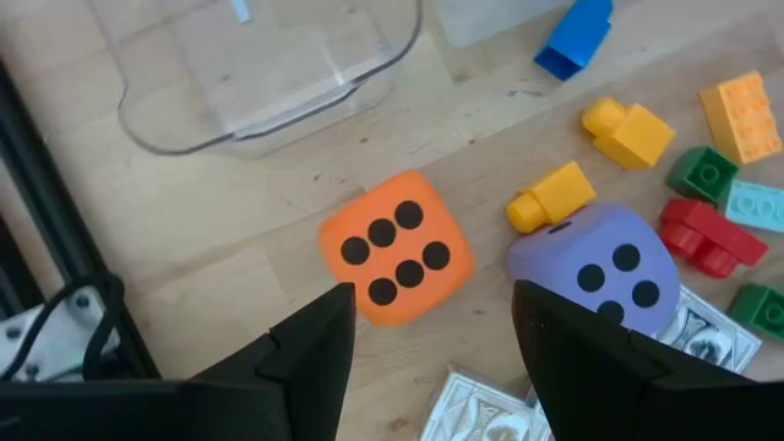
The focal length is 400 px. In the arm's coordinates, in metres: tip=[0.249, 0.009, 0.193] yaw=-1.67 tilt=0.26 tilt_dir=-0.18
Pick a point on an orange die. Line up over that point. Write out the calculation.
Orange die: at (395, 249)
Where the gripper would land: (408, 239)
Offset right in the image ~ -0.008 m
Offset up in the image ~ -0.006 m
Image right, in the arm's axes = (cos(yaw), sin(yaw)) = (cos(-1.67), sin(-1.67)) = (-0.099, -0.995)
Image up, in the arm's axes = (-sin(yaw), cos(yaw)) = (0.995, -0.099)
Move = offset right * image right + offset up * image up = -0.008 * (-0.099, -0.995) + (-0.006) * (0.995, -0.099) = (-0.005, 0.009) m
New position = tip + move = (0.249, 0.009) + (-0.005, 0.009) = (0.244, 0.018) m
Distance to move = sqrt((-0.005)**2 + 0.009**2) = 0.010 m
Lined up to begin with (within 0.02 m)? 0.010 < 0.02, so yes
